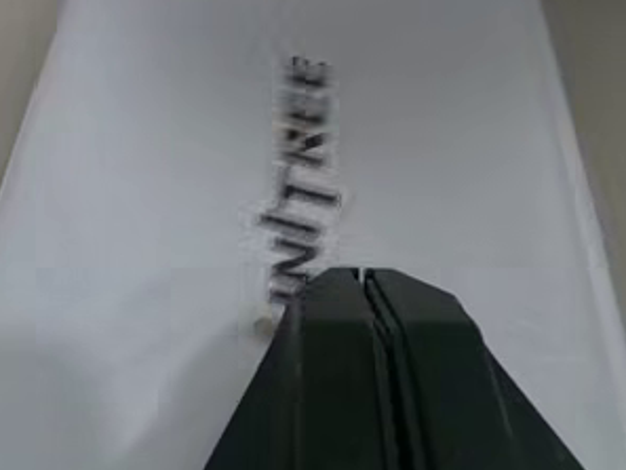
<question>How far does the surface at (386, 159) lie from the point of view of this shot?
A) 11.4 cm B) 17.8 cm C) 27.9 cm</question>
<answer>A</answer>
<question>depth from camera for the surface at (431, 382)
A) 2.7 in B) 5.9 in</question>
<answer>A</answer>
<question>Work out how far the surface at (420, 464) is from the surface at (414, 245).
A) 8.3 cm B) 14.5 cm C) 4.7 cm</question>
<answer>C</answer>
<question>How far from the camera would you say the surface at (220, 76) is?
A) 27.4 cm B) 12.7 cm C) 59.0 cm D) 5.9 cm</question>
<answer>B</answer>
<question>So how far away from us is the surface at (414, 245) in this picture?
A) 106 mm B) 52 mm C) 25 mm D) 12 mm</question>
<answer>A</answer>
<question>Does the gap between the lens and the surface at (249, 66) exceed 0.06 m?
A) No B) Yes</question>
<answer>B</answer>
